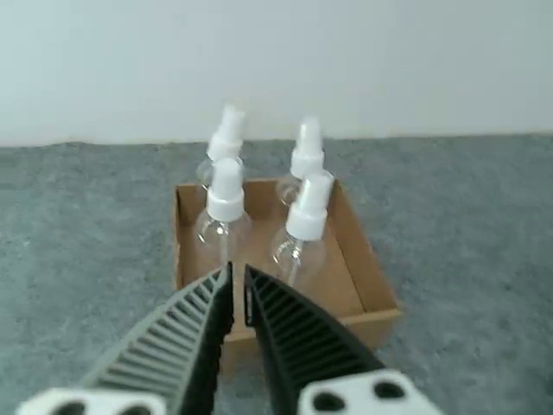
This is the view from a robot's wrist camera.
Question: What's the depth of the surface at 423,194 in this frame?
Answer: Around 49.7 centimeters.

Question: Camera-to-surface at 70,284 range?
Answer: Looks like 36.9 centimeters.

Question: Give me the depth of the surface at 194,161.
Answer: 49.2 centimeters.

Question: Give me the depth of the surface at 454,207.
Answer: I'd say 48.3 centimeters.

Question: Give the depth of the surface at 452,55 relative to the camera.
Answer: That's 49.4 centimeters.

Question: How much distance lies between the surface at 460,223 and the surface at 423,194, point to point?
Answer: 5.7 centimeters

